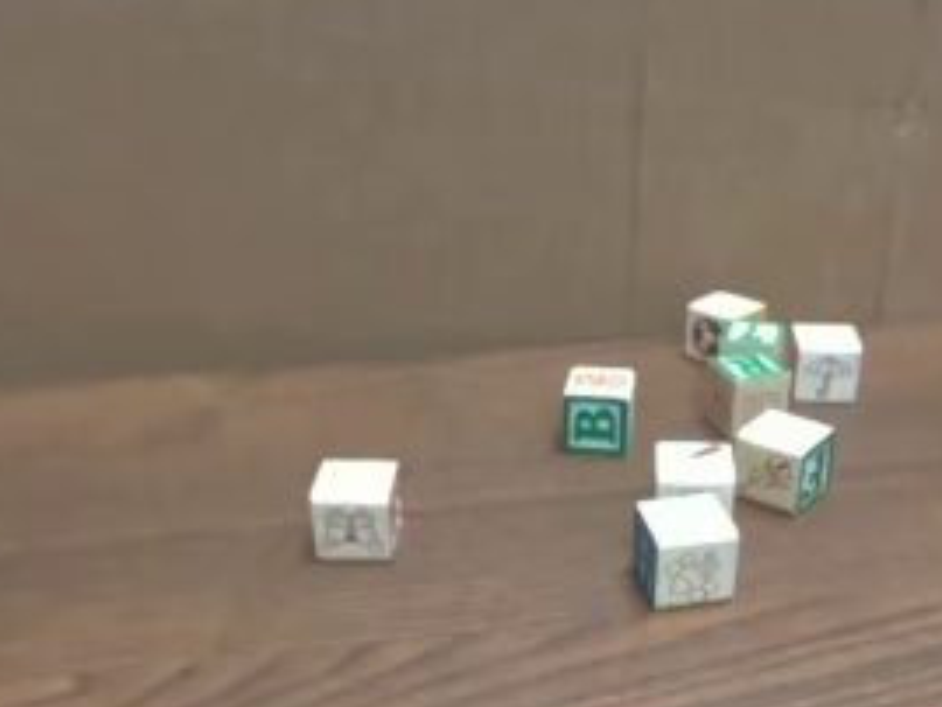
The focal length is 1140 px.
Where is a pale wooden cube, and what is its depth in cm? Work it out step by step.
Position in the image: (351, 488)
Endpoints: (355, 460), (355, 558)
Span in pixels = 558 - 460 = 98 px
True span ≈ 3.8 cm
Distance = focal length * true span / span in pixels = 1140 * 3.8 / 98 = 44.2 cm
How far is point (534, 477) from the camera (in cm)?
50.4
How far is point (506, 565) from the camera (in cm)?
44.5
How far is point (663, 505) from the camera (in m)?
0.423
